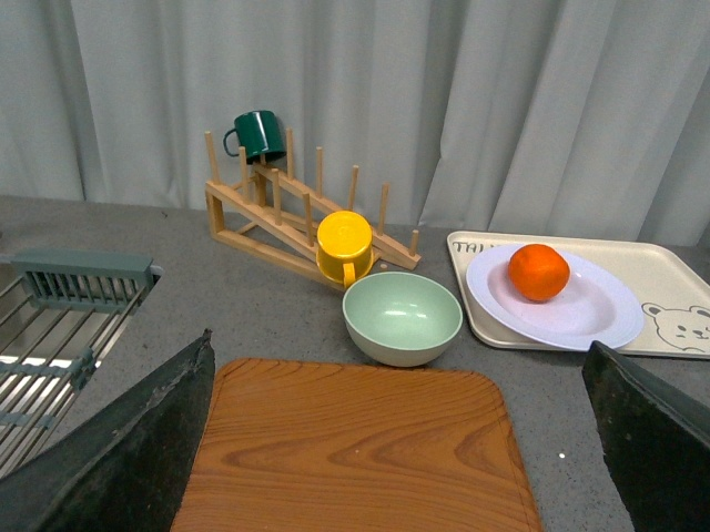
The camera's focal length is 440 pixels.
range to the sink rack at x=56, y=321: 0.63 m
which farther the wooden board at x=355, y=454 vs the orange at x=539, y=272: the orange
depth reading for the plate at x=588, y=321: 0.59 m
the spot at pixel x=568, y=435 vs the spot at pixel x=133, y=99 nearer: the spot at pixel x=568, y=435
